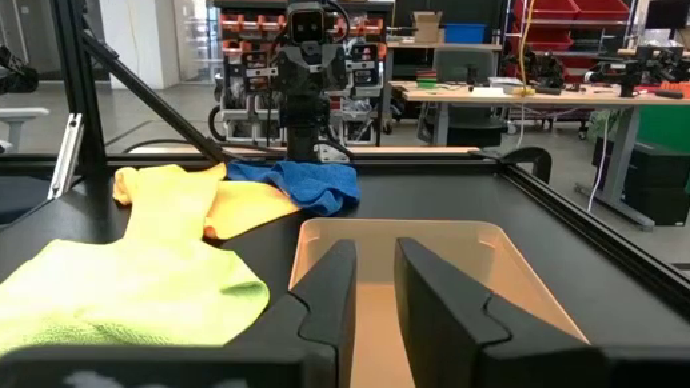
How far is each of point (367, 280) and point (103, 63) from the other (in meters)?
0.542

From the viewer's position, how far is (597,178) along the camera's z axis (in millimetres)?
2685

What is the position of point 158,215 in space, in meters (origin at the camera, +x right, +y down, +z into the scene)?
(-0.228, 0.026, 0.518)

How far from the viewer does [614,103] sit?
218.2cm

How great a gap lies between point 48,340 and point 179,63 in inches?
185.33

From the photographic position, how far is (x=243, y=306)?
0.385m

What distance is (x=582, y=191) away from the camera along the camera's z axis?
2.748m

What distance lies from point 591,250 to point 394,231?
0.259 metres

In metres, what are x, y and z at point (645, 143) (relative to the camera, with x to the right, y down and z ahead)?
(1.739, -0.295, 2.530)

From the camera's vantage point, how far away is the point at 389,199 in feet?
2.097

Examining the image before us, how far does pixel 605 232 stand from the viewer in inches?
20.66

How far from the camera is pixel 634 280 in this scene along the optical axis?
17.72 inches

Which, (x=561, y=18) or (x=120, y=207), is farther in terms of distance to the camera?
(x=561, y=18)

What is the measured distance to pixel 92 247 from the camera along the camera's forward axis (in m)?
0.458

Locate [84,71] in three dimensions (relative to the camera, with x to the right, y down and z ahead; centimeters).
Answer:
(-40.9, -19.3, 65.4)

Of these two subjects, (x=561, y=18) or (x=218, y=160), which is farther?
(x=561, y=18)

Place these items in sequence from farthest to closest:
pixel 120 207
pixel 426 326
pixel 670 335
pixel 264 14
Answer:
pixel 264 14, pixel 120 207, pixel 670 335, pixel 426 326

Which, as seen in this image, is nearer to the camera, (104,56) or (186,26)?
(104,56)

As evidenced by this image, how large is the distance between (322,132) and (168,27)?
13.990ft

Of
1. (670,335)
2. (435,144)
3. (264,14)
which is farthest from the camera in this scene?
(435,144)

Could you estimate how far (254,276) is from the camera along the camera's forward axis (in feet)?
1.341

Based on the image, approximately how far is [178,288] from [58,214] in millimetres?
281

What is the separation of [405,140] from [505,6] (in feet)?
5.274
